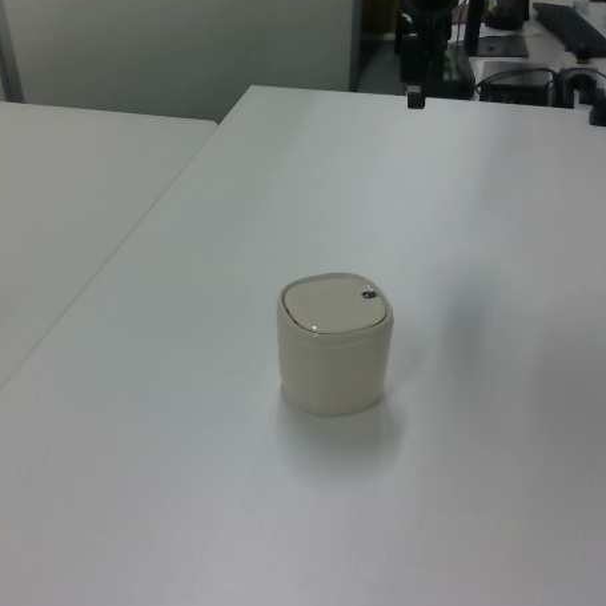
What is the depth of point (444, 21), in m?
1.031
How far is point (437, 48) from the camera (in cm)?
109.2
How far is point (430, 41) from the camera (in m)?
1.018
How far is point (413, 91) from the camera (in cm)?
103.8
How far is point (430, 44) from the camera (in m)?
1.017
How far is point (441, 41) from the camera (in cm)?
106.9
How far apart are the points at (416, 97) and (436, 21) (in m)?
0.096
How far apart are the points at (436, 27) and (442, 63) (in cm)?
7.9
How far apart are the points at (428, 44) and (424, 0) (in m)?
0.057
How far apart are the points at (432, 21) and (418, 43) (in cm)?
5.1
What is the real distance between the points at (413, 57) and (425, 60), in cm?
3.3
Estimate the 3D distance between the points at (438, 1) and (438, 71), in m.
0.142
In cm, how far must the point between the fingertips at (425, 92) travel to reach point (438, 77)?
4.4
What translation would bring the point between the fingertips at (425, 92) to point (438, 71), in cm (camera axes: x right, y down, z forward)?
2.3, -3.4, 1.9
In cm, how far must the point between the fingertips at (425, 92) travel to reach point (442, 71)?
4.7
